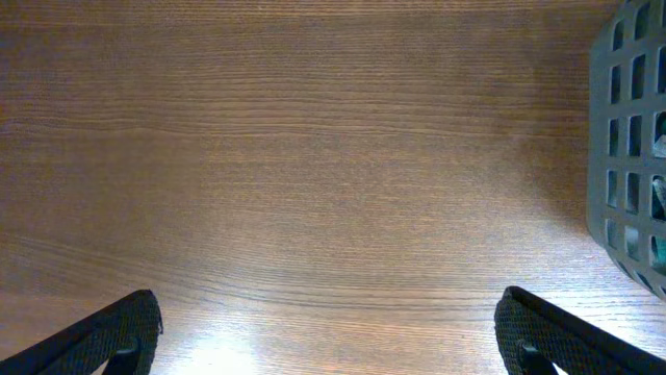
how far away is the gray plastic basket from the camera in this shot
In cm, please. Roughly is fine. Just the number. 22
